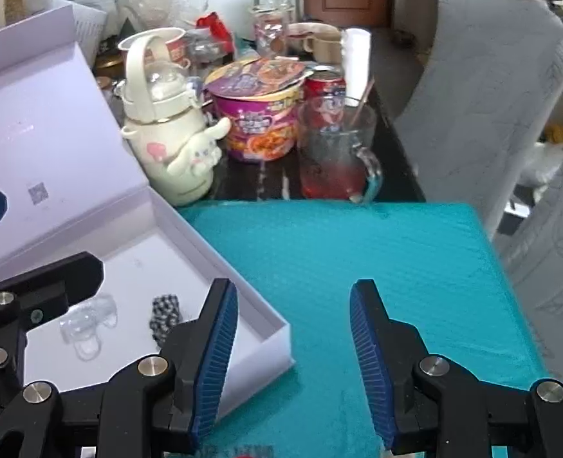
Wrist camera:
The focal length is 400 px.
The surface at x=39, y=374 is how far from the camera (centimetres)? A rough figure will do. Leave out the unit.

29

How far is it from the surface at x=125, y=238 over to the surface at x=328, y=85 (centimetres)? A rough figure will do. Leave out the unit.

34

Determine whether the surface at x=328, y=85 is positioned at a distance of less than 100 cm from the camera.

Yes

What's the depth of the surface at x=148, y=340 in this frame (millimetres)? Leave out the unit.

322

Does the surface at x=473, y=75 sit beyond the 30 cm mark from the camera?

Yes

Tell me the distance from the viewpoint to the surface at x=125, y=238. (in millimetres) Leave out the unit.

403

